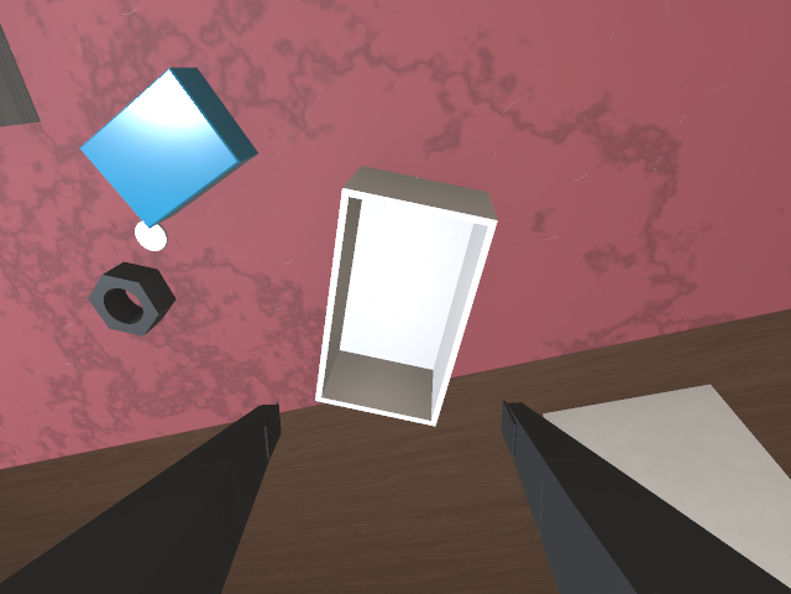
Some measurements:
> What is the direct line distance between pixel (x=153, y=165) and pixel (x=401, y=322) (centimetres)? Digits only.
16
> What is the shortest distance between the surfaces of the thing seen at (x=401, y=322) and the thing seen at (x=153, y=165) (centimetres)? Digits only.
6
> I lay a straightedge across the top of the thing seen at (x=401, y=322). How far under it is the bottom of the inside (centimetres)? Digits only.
5
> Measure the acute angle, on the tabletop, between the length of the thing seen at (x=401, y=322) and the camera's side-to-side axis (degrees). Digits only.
80
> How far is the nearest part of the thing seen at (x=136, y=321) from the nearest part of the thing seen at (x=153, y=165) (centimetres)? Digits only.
4
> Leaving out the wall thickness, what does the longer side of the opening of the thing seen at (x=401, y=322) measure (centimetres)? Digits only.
12
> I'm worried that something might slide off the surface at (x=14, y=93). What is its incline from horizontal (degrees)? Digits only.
90
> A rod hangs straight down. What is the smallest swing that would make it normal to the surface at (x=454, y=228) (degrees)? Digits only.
0
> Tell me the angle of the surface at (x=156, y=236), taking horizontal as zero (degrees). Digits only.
0
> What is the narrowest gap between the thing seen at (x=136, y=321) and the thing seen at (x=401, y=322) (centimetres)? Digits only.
11
